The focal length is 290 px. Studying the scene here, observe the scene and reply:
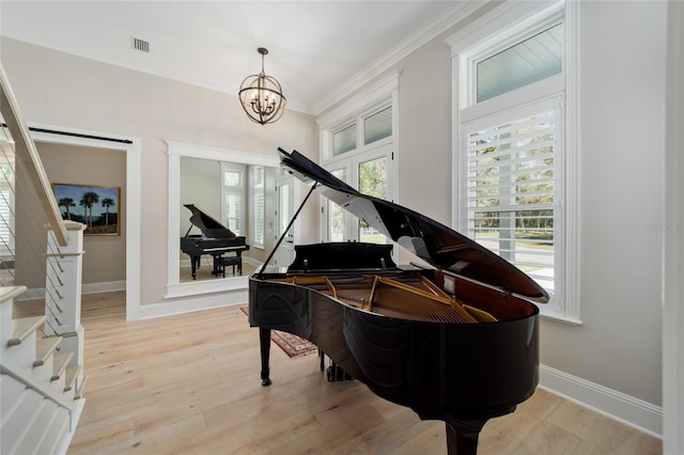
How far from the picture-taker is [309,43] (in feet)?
10.5

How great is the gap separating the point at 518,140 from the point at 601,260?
1032 mm

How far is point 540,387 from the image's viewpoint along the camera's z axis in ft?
7.22

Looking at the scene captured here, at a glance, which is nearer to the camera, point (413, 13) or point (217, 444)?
point (217, 444)

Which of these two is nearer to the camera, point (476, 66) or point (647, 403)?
point (647, 403)

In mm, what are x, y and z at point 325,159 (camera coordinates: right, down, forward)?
(-281, -1150, 4848)

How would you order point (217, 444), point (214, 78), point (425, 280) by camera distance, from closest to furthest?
point (217, 444) → point (425, 280) → point (214, 78)

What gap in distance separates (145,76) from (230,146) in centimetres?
127

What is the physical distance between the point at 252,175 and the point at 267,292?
3124 millimetres

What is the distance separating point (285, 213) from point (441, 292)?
3.54m

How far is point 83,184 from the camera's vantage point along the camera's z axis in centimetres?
472

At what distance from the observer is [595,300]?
1.94 metres

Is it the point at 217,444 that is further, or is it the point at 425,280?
the point at 425,280

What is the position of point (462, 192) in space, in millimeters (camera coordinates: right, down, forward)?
(1124, -325, 2676)

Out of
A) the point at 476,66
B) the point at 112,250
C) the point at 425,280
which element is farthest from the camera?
the point at 112,250

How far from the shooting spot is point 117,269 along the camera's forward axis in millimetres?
5008

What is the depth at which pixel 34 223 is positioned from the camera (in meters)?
3.97

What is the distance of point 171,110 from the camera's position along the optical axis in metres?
3.81

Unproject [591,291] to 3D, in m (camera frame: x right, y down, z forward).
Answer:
(1.71, 0.44, 1.96)

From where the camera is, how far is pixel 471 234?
8.60 ft

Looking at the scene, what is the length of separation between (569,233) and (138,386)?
11.1 ft

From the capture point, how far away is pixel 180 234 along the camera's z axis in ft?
12.8

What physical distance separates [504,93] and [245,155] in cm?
342
